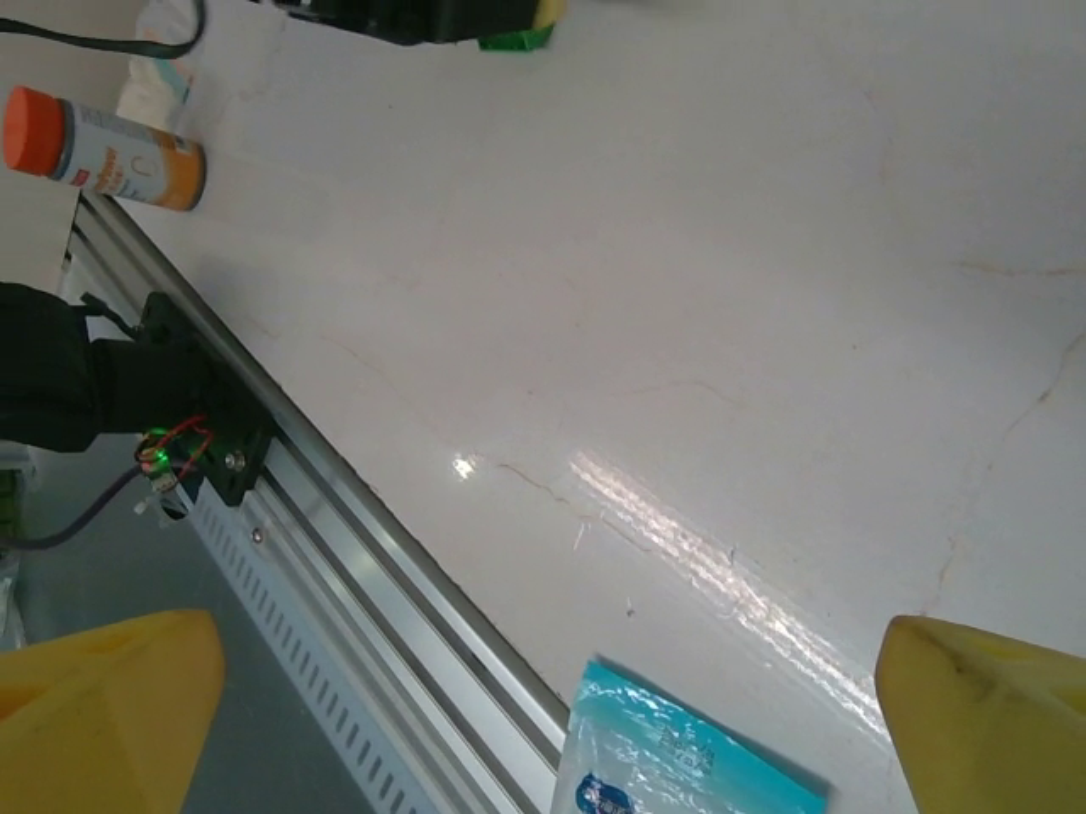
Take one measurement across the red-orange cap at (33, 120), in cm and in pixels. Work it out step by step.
Actual size ~ 5.0 cm
Endpoints: (33, 90), (33, 173)
Apparent size = 173 - 90 = 83 px
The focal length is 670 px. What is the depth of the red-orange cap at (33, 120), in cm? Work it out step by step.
Distance from the camera = focal length * actual size / apparent size = 670 * 5.0 / 83 = 40.4 cm
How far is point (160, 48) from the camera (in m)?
0.523
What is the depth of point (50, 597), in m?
0.686
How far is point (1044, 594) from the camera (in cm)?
18.1
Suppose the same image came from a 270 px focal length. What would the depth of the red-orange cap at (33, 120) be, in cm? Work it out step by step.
Distance from the camera = focal length * actual size / apparent size = 270 * 5.0 / 83 = 16.3 cm
